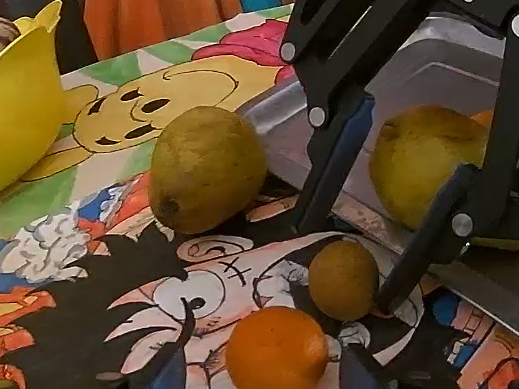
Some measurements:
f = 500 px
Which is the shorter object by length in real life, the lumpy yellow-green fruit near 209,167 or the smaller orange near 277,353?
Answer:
the smaller orange
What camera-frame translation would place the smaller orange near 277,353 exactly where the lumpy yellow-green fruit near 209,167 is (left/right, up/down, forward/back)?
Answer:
2.7 cm left, 6.6 cm up and 6.2 cm forward
